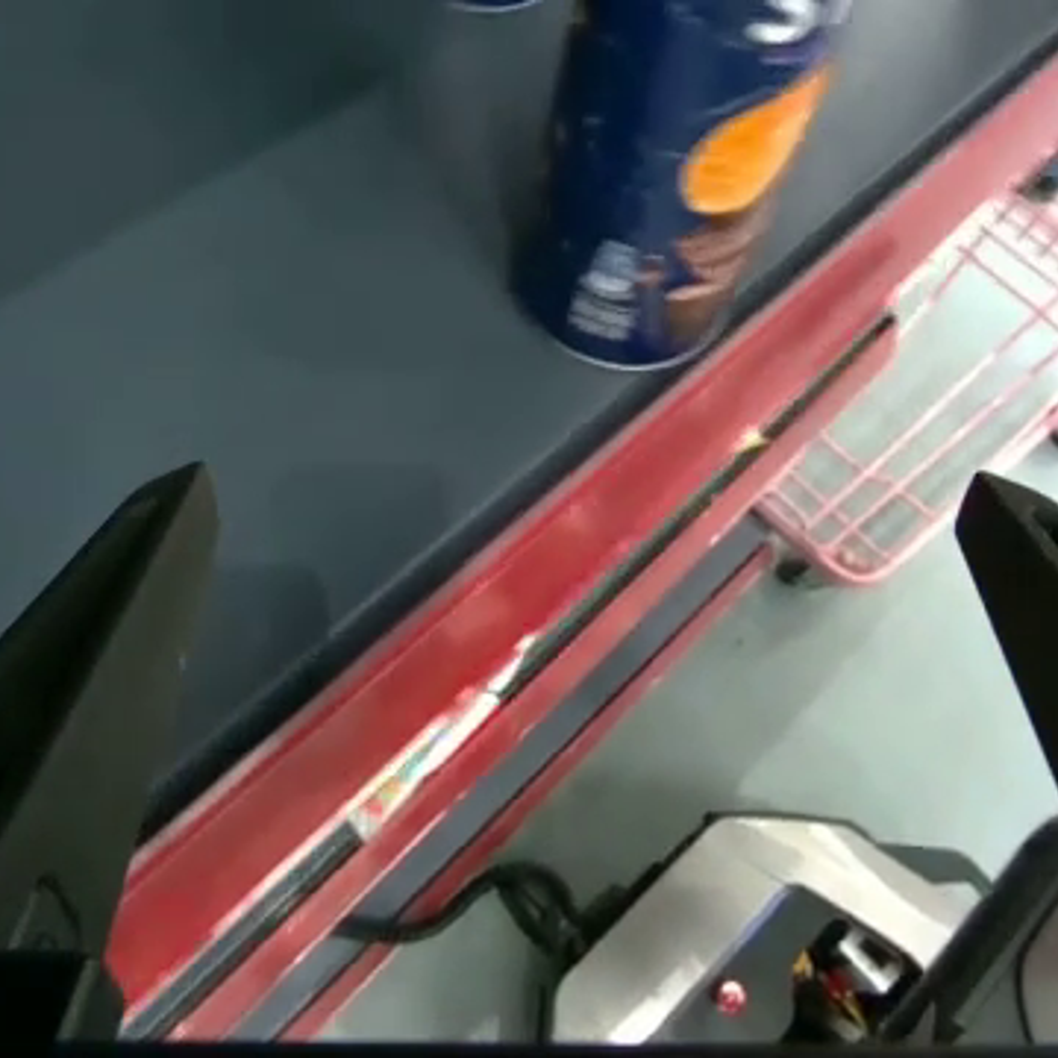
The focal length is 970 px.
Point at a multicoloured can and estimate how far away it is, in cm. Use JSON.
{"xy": [695, 74], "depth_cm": 19.7}
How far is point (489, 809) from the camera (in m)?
1.068
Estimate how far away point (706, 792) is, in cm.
122.4
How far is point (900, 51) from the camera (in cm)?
36.2
